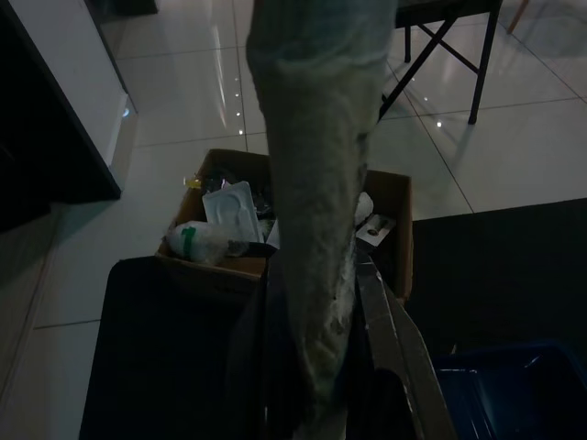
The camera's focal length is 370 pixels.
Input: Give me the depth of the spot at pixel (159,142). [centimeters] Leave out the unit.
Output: 101.9
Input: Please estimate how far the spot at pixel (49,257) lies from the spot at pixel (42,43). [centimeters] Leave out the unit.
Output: 44.7
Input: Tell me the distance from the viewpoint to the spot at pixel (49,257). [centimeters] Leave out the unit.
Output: 80.9
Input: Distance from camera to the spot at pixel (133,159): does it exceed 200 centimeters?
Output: No.
